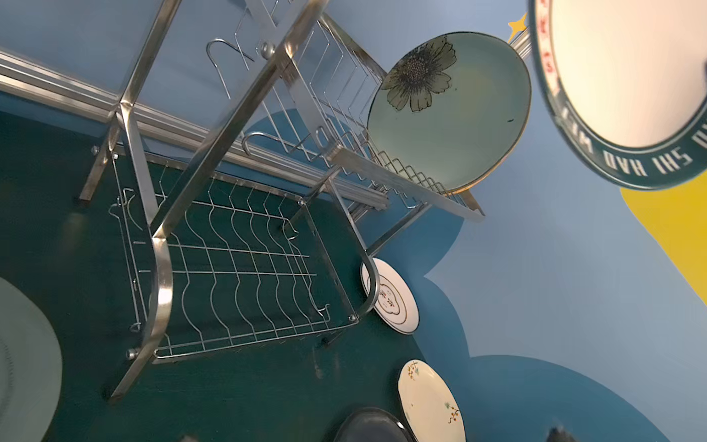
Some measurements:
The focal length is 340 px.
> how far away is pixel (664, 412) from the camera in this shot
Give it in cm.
about 55.1 centimeters
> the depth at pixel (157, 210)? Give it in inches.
about 12.1 inches
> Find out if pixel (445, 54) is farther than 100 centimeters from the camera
no
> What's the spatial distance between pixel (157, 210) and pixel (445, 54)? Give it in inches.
about 14.3 inches
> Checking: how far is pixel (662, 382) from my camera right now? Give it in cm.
about 55.9 centimeters
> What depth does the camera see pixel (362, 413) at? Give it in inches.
about 20.0 inches
